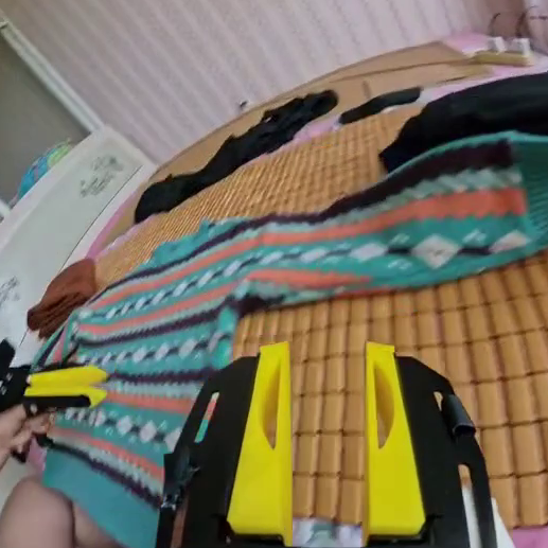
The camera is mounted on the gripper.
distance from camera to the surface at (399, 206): 354 mm
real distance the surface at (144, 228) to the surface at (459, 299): 1247 mm
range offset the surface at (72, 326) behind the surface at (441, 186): 504 mm
